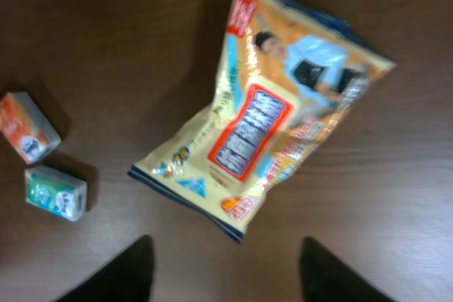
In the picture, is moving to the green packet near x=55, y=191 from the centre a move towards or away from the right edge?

Away from.

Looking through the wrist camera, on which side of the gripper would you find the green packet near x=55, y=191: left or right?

Left.

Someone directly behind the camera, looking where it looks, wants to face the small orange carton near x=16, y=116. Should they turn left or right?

Left.

